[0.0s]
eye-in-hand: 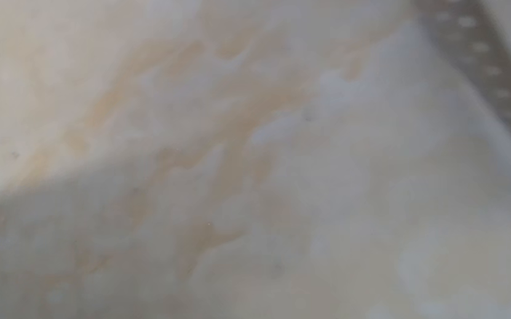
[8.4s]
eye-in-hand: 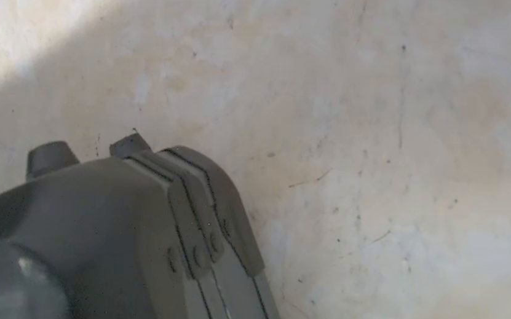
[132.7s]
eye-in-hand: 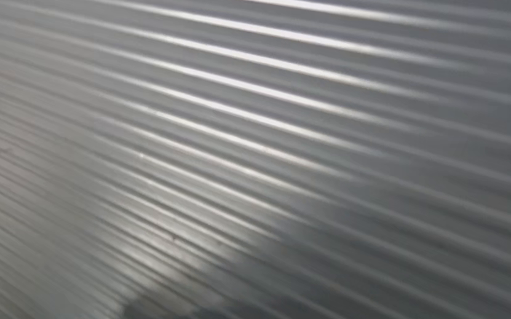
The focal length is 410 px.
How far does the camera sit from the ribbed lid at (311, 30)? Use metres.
~0.067 m
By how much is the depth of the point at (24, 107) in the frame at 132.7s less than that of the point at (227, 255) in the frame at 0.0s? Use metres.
0.053 m
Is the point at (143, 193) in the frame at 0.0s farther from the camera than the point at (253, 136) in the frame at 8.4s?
no
